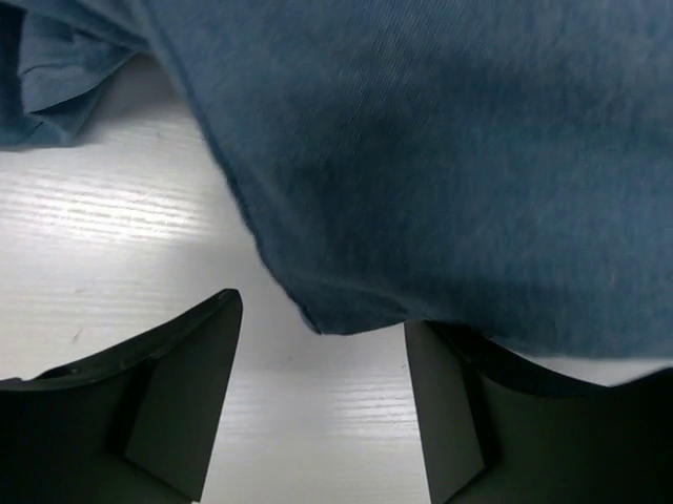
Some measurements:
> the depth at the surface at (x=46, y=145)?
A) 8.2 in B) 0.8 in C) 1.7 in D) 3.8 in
A
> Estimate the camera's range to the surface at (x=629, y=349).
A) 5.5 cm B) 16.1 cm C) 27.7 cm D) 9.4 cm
D
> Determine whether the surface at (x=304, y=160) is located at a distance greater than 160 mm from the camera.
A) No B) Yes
A
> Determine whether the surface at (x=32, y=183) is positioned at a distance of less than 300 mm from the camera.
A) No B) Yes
B
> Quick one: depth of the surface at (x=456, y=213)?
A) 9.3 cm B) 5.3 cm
A
